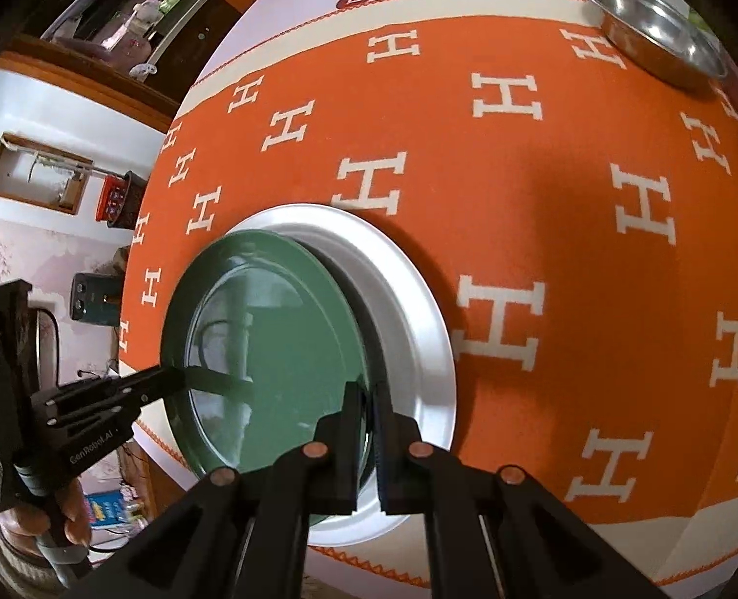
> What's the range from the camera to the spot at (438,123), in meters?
Around 0.163 meters
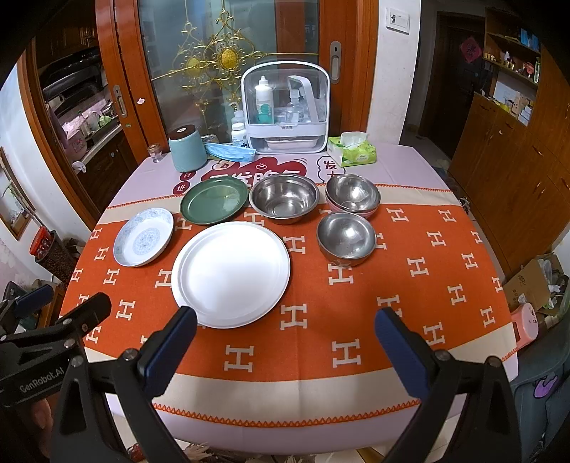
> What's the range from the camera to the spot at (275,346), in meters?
Around 0.316 meters
